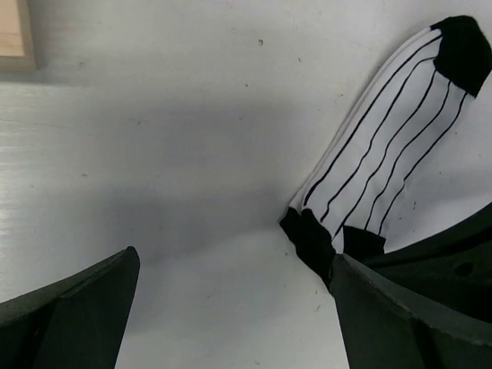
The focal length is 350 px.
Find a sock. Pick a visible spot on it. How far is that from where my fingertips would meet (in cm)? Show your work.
Where the fingertips would meet: at (234, 259), depth ≈ 14.9 cm
Sock: at (424, 89), depth ≈ 24.0 cm
Forward = object depth - fingertip depth = 24.0 - 14.9 = 9.1 cm
Right of the fingertips ≈ 12.7 cm
Down from the fingertips ≈ -10.6 cm
Distance = sqrt(forward^2 + right^2 + down^2) = sqrt(9.1^2 + 12.7^2 + (-10.6)^2) = 18.9 cm
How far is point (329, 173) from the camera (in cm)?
22.6
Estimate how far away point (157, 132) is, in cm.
17.4
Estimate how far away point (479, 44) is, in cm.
24.7
